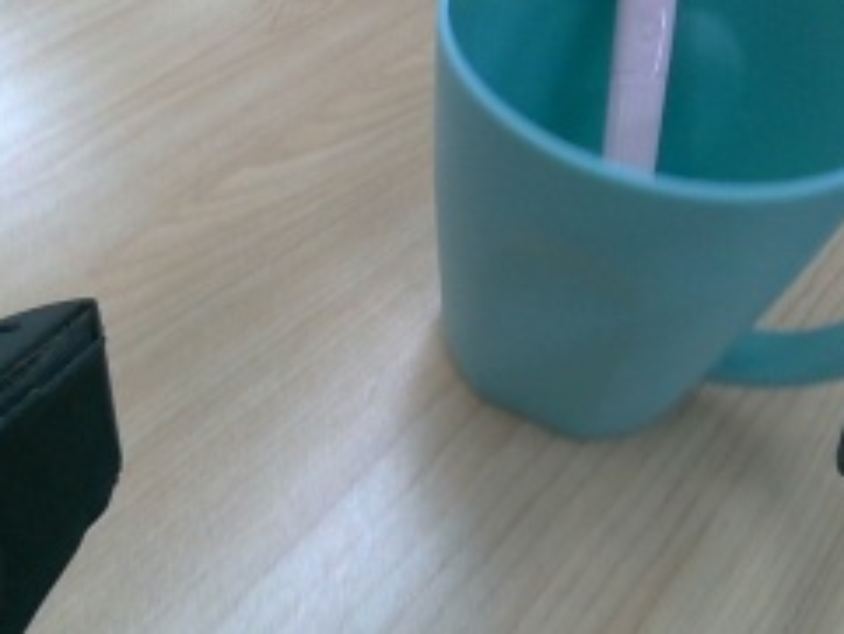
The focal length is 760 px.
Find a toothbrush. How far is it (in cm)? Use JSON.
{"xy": [649, 54], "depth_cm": 15.9}
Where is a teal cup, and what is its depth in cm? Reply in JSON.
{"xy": [618, 267], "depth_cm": 13.2}
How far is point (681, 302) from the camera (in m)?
0.139
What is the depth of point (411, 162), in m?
0.256
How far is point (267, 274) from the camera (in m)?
0.228
